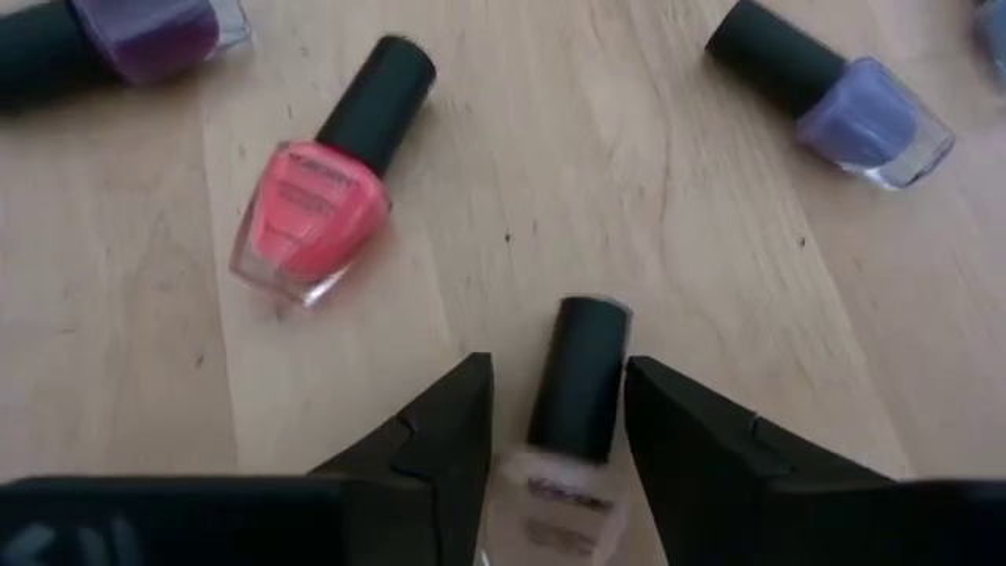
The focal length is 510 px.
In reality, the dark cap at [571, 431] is 15 mm wide.
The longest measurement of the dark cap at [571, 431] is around 30 mm.
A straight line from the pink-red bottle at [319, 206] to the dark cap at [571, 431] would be 64 mm long.
